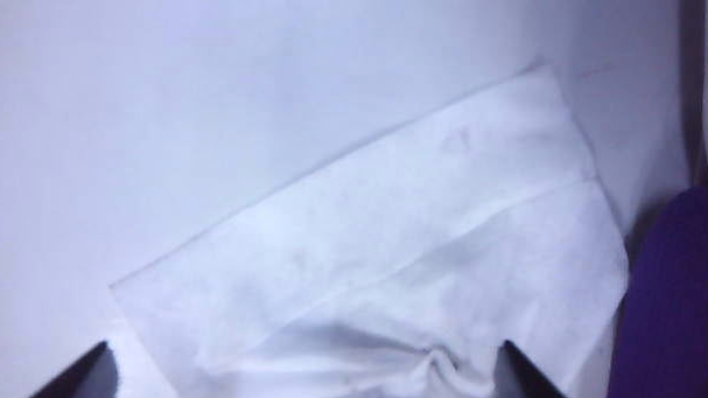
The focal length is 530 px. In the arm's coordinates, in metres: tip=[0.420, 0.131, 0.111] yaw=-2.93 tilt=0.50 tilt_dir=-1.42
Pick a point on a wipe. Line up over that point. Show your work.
Wipe: pixel (376, 280)
Where the gripper would land: (323, 239)
Offset right in the image ≈ 0.017 m
Offset up in the image ≈ -0.014 m
Image right, in the arm's axes = (cos(yaw), sin(yaw)) = (cos(-2.93), sin(-2.93)) = (-0.978, -0.210)
Image up, in the arm's axes = (-sin(yaw), cos(yaw)) = (0.210, -0.978)
Move = offset right × image right + offset up × image up = 0.017 × (-0.978, -0.210) + (-0.014) × (0.210, -0.978) = (-0.020, 0.010) m
Target = tip + move = (0.420, 0.131) + (-0.020, 0.010) = (0.400, 0.141) m
Length of the move = √((-0.020)² + 0.010²) = 0.022 m
Lined up to begin with (within 0.02 m)? 0.022 ≥ 0.02, so no
